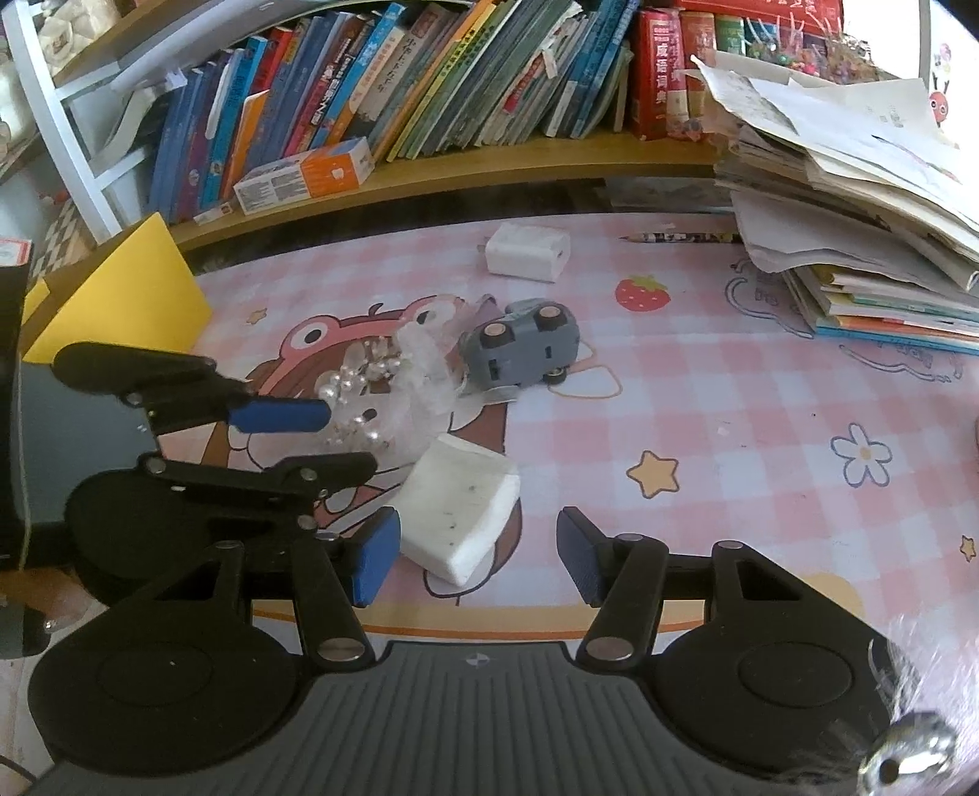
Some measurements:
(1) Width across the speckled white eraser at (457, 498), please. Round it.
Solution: Approximately 5 cm
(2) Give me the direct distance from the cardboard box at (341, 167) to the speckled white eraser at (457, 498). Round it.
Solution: Approximately 36 cm
